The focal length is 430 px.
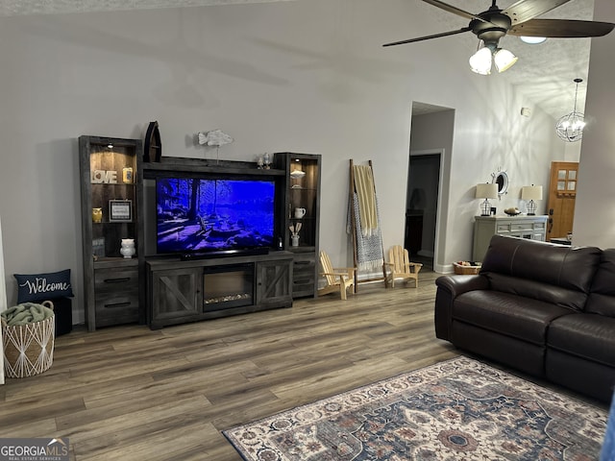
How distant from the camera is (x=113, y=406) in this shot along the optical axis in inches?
106

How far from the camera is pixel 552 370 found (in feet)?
10.3

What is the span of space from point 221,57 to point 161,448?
13.1 ft

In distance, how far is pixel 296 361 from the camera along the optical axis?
11.4ft

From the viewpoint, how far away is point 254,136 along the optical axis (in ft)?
16.7

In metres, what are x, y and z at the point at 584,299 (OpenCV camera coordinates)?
(2.25, 0.56, 3.48)

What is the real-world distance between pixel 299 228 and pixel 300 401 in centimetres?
284

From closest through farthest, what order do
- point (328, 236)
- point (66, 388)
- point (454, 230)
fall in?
point (66, 388) → point (328, 236) → point (454, 230)

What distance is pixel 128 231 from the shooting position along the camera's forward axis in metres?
4.32

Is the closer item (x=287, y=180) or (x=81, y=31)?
(x=81, y=31)

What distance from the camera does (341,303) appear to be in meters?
5.31

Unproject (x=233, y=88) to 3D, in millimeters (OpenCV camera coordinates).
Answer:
(-848, -1614, 4883)

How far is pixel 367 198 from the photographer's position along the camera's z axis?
19.9 ft

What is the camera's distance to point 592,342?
2904mm

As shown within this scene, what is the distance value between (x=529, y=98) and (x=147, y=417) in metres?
8.39

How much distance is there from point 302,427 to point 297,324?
192cm

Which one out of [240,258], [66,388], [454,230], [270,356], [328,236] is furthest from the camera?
[454,230]

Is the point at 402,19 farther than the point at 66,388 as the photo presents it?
Yes

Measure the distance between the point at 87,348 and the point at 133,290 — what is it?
0.68 metres

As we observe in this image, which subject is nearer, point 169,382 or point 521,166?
point 169,382

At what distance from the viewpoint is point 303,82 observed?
213 inches

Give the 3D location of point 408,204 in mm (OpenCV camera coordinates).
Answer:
(2142, -558, 9062)

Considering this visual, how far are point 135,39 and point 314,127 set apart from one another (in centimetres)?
231
